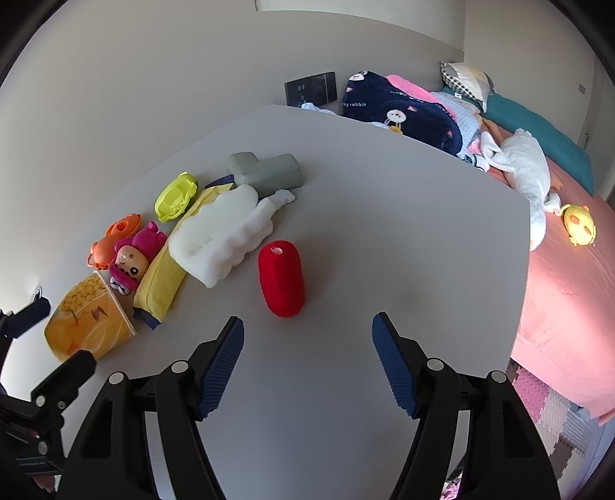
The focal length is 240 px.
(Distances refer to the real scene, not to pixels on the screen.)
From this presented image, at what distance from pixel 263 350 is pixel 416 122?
0.49 meters

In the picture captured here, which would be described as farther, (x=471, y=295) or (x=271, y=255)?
(x=471, y=295)

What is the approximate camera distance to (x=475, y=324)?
0.13 metres

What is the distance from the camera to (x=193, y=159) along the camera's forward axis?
0.30 metres

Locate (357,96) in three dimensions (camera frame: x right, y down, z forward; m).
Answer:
(0.116, -0.384, 0.452)

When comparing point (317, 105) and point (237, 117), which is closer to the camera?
point (237, 117)

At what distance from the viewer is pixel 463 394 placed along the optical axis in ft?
0.20

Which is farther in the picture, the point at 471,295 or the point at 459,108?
the point at 459,108

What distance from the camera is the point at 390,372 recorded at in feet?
0.28

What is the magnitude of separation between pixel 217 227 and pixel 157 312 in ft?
0.25

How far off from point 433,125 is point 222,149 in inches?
16.10

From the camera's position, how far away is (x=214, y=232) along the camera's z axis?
0.518 feet

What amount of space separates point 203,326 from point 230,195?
0.329 ft

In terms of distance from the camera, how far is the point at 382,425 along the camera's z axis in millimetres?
106

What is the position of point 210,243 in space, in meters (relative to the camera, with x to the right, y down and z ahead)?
(-0.066, -0.011, 0.150)

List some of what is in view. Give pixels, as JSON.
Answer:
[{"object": "cup", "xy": [88, 319]}, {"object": "bed", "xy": [557, 300]}]

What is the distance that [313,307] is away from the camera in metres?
0.15

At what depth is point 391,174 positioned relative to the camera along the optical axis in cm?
23.2
